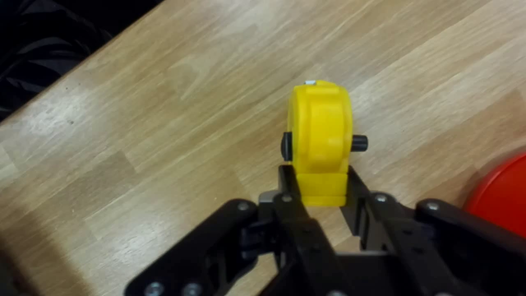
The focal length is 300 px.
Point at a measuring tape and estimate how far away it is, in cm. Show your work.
Location: (325, 131)
Edge pixels: (313, 206), (335, 84)
Size in pixels = √((335 − 313)² + (206 − 84)²) = 124 px
Actual size ≈ 6.3 cm
Depth = focal length × actual size / size in pixels = 300 × 6.3 / 124 = 15.2 cm
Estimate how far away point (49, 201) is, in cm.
22.0
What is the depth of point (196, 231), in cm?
10.4
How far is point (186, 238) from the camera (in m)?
0.10
